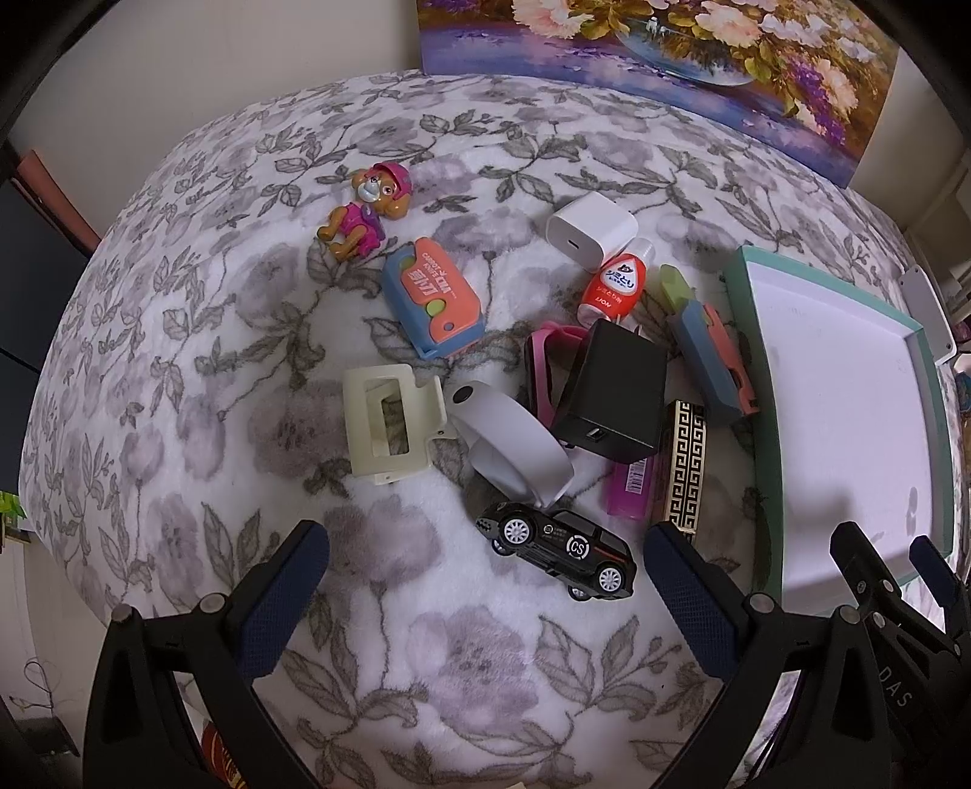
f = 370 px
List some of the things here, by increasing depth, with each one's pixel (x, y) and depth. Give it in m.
black toy car: [592, 561]; 0.136 m
black box: [610, 405]; 0.137 m
blue and orange toy: [717, 366]; 0.157 m
purple lighter: [629, 493]; 0.161 m
cream plastic hair clip: [367, 391]; 0.165 m
red and white bottle: [613, 292]; 0.181 m
blue and orange toy: [438, 310]; 0.183 m
toy dog figurine: [385, 189]; 0.208 m

